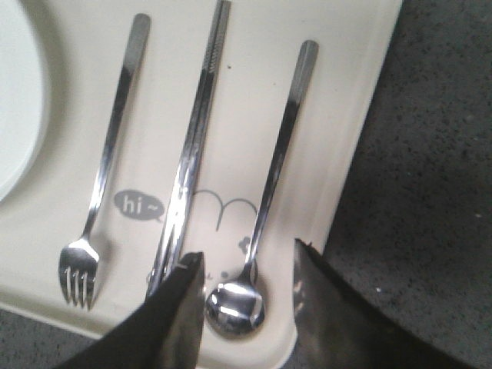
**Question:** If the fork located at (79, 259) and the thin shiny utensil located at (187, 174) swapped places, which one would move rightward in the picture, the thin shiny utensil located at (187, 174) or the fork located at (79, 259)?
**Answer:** The fork.

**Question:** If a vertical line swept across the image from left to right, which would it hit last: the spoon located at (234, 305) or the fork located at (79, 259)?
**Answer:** The spoon.

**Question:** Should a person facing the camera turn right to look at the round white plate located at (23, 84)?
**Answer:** Yes.

